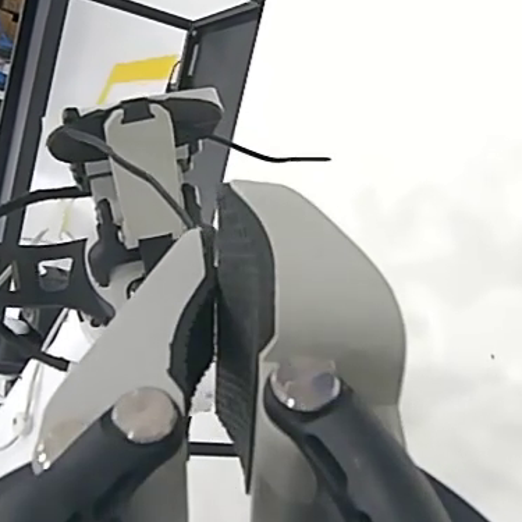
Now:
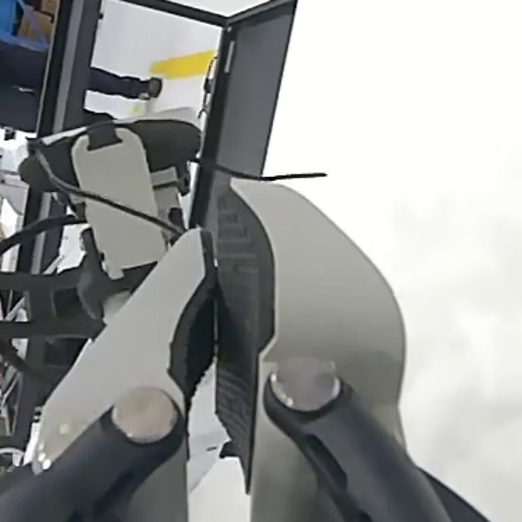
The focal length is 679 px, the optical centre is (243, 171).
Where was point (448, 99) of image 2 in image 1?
[405, 101]
